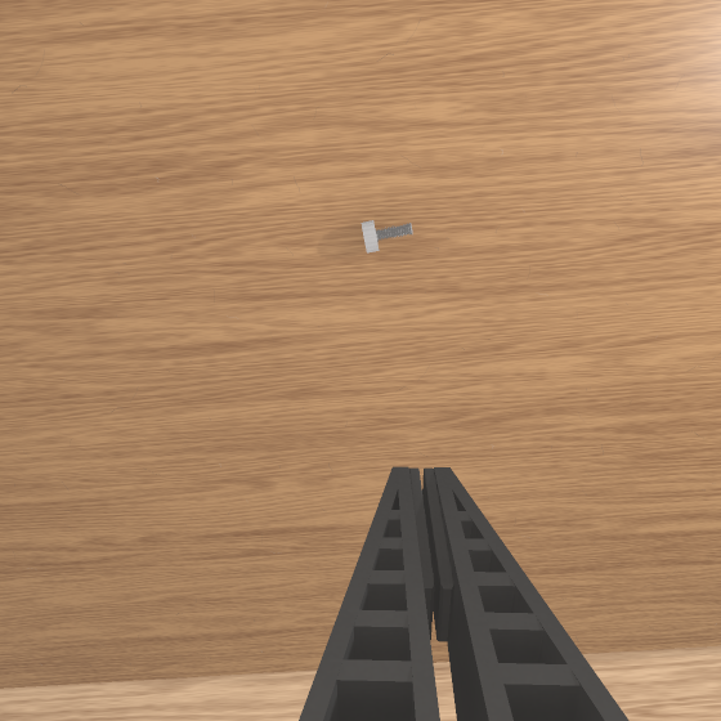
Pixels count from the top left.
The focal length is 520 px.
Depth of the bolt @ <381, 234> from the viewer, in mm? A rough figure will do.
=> 324 millimetres.
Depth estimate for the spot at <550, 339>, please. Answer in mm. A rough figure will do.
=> 366 millimetres.
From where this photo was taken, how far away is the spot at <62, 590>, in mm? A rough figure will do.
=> 458 millimetres.
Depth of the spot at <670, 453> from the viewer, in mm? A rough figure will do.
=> 406 millimetres.
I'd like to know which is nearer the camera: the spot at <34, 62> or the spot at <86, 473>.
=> The spot at <34, 62>.
